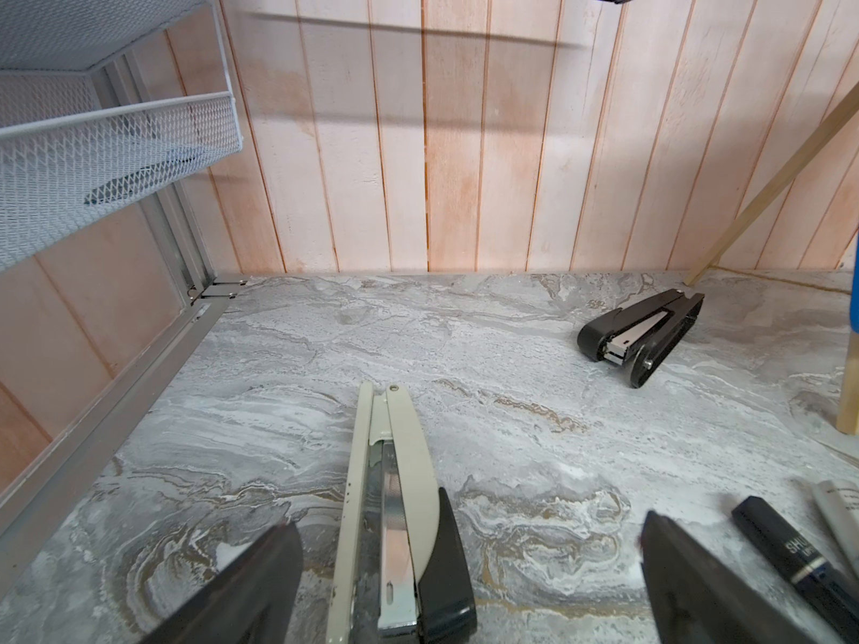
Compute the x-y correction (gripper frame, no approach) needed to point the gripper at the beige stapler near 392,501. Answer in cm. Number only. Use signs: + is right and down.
-4.1, 7.7
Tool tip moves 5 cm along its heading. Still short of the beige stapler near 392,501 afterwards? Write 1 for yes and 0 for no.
1
